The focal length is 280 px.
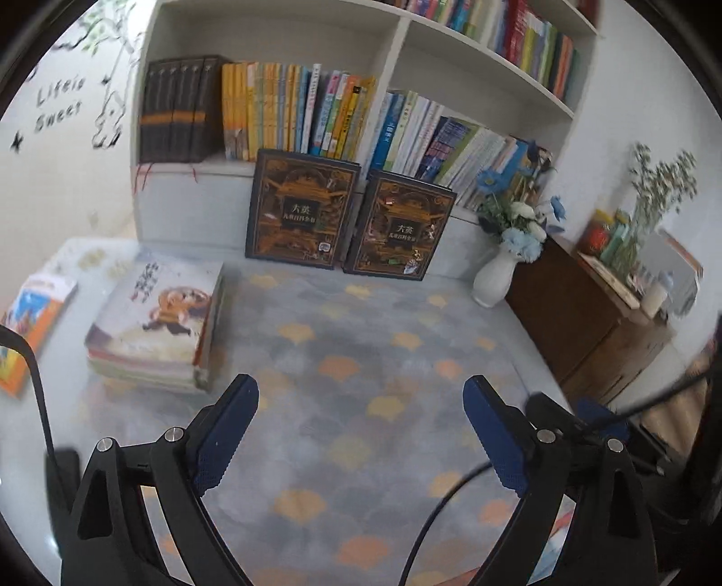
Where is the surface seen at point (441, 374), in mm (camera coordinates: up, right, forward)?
(-125, 142, 442)

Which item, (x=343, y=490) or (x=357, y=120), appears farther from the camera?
(x=357, y=120)

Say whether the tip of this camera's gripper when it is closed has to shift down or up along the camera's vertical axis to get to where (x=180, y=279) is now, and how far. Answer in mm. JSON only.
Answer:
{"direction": "up", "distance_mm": 66}

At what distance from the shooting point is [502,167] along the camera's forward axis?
57.2 centimetres

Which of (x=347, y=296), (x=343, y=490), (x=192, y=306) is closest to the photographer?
(x=343, y=490)

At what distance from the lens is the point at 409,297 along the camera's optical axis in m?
0.600

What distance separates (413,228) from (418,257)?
0.077 metres

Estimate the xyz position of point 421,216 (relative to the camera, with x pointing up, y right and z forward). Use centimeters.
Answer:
(17.7, 13.4, 55.4)

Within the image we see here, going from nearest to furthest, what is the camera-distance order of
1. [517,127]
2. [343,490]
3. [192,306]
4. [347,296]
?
[343,490]
[192,306]
[347,296]
[517,127]

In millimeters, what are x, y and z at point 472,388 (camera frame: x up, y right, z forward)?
(-36, 47, 103)

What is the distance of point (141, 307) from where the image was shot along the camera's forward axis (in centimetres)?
29.4

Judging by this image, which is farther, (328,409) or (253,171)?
(253,171)

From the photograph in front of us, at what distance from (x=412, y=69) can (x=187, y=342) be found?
0.771m

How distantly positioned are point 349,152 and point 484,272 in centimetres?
42.8

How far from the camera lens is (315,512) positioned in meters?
0.238

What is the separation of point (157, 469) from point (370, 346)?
16.23 inches

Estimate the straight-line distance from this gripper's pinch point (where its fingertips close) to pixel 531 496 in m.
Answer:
0.096

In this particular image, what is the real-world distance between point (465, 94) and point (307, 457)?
0.886 m

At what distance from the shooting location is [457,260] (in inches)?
27.35

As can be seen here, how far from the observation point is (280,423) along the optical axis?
31.2cm

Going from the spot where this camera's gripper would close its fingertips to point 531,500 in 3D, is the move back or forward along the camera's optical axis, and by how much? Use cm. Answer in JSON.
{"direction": "back", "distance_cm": 8.6}

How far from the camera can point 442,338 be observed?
0.516 metres

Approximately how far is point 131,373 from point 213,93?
1.652 ft

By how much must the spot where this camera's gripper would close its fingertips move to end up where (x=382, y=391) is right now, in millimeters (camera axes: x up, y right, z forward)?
(-98, 37, 261)

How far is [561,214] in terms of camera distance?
1.666ft

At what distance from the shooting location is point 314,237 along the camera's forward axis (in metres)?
0.554

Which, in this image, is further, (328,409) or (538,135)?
(538,135)
